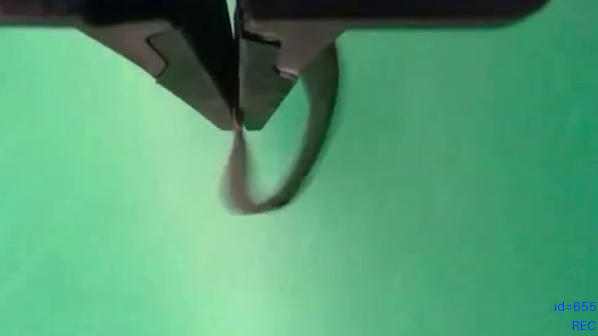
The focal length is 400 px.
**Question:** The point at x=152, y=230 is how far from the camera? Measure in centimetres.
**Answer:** Approximately 19.0 cm

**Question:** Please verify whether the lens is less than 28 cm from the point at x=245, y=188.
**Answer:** Yep

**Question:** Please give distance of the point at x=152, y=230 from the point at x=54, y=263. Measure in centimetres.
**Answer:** Approximately 5.3 cm

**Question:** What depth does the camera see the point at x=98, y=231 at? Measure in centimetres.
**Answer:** Approximately 19.0 cm

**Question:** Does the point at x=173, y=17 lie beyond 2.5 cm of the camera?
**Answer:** Yep

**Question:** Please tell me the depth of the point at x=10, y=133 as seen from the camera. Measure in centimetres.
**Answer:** Approximately 18.8 cm

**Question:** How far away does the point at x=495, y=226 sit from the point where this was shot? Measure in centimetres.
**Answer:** Approximately 18.9 cm

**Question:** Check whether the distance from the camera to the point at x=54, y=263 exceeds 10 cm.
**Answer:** Yep

